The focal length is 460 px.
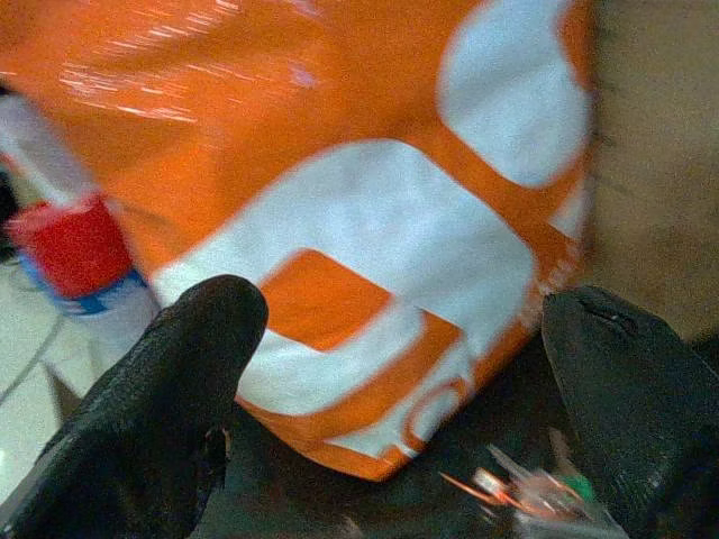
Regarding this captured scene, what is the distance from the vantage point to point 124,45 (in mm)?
166

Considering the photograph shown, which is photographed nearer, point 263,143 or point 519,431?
point 263,143

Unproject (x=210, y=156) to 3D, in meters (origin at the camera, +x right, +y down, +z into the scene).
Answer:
(-0.060, -0.044, 0.180)

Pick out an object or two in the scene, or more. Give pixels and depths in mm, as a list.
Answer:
- keys (528, 490): 278 mm

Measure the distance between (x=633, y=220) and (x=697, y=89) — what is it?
9.5 cm

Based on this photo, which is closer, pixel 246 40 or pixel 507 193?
pixel 246 40

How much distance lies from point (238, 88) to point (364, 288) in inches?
4.17

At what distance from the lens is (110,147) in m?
0.182

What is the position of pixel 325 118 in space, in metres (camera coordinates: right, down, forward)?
(-0.015, -0.061, 0.185)

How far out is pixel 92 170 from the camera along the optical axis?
191 millimetres

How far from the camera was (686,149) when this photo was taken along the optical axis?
251mm

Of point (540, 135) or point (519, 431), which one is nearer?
point (540, 135)

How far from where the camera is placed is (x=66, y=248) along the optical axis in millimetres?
260

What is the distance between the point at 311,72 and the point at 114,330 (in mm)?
245

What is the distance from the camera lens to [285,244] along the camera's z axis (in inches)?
8.00

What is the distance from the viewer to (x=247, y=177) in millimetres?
186

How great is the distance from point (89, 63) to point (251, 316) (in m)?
0.138

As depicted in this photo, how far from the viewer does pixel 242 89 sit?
0.568 feet
